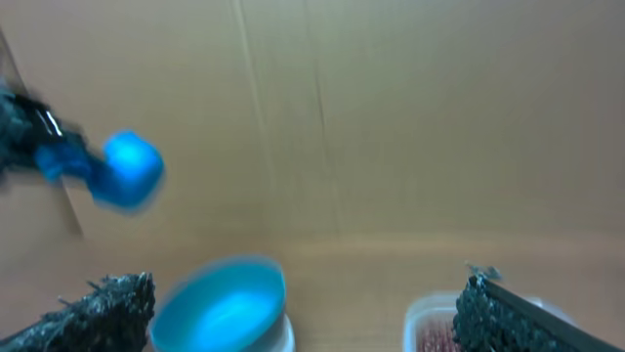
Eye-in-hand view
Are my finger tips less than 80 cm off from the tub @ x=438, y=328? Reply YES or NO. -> YES
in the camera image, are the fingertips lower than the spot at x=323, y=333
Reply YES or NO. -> NO
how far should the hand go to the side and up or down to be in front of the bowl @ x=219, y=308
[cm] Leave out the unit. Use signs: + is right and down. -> -13.6, 30.2
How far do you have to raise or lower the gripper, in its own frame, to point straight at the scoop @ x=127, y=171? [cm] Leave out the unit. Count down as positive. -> 6.7
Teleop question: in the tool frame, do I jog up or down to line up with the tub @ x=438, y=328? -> down
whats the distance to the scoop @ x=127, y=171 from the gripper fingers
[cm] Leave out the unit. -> 31.8
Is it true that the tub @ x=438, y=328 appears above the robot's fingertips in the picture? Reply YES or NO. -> NO
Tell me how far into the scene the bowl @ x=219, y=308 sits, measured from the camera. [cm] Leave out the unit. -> 46.6
